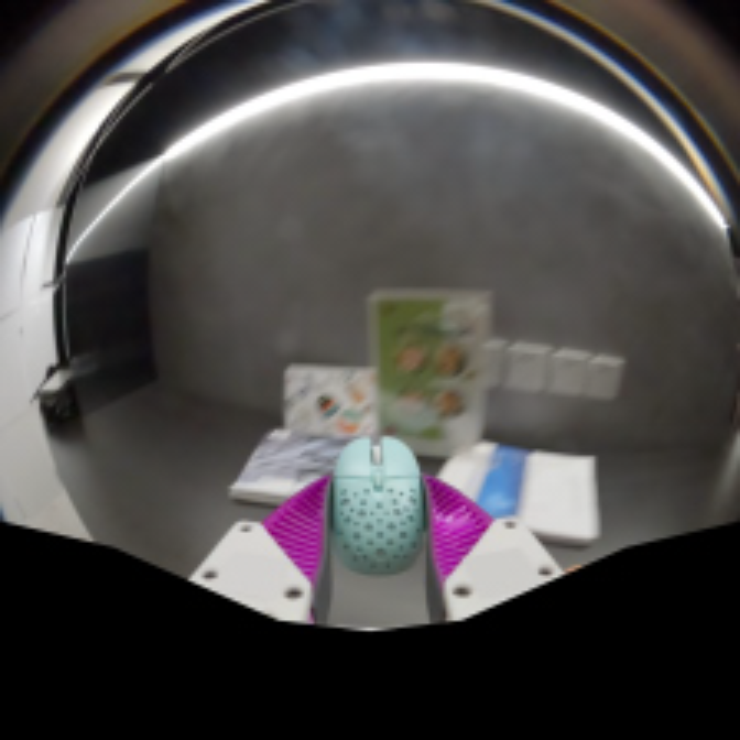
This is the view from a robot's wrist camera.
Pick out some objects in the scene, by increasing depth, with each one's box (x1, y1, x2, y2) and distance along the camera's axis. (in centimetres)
1. white wall socket: [585, 357, 624, 400], 47.3 cm
2. white wall socket: [548, 350, 591, 396], 50.2 cm
3. green and white box: [370, 291, 492, 456], 51.2 cm
4. white wall socket: [505, 344, 552, 393], 52.7 cm
5. white wall socket: [482, 340, 509, 387], 54.2 cm
6. white patterned box: [284, 363, 377, 436], 63.5 cm

